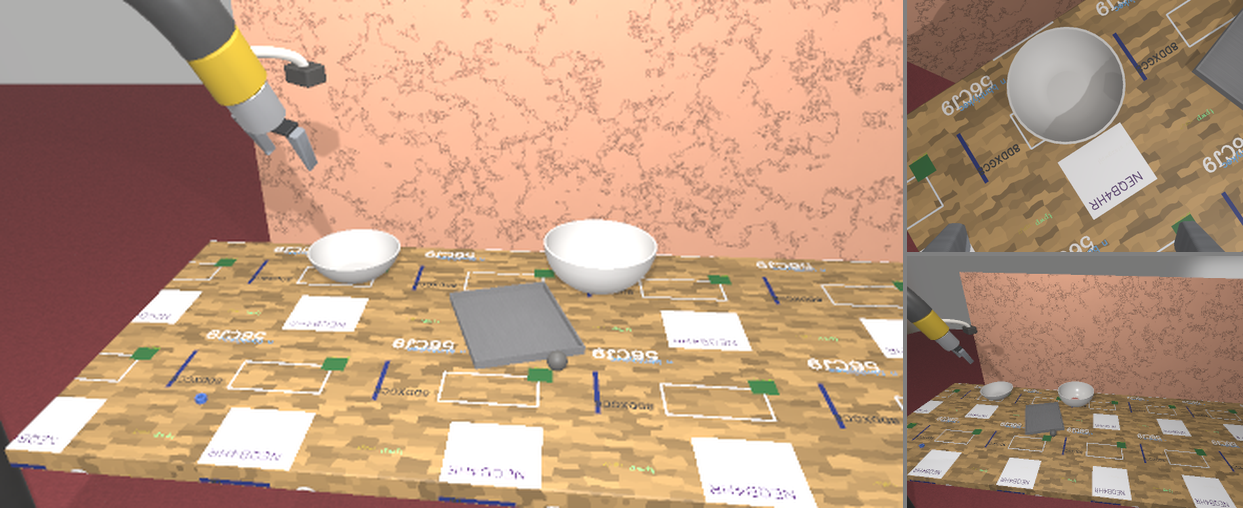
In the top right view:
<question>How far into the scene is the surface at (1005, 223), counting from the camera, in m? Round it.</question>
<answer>Approximately 0.32 m.</answer>
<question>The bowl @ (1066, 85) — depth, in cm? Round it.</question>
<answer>Approximately 32 cm.</answer>
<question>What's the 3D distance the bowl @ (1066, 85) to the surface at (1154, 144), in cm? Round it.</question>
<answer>Approximately 15 cm.</answer>
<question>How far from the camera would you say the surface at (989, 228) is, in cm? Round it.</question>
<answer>Approximately 32 cm.</answer>
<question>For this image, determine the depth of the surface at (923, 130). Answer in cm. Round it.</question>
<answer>Approximately 33 cm.</answer>
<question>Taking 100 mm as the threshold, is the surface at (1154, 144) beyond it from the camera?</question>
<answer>Yes.</answer>
